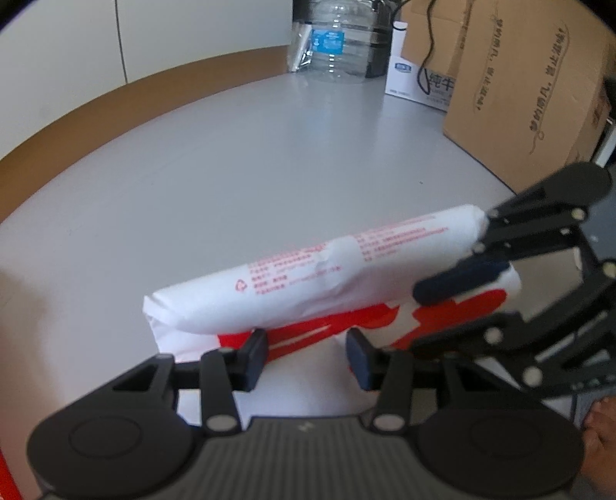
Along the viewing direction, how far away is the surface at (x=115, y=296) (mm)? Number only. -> 200
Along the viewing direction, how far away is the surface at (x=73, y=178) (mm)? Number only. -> 333
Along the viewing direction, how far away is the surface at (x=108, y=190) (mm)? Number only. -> 303
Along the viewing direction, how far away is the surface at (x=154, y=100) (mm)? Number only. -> 445
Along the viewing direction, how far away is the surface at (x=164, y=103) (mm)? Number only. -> 468
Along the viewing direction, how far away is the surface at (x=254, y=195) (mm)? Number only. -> 289
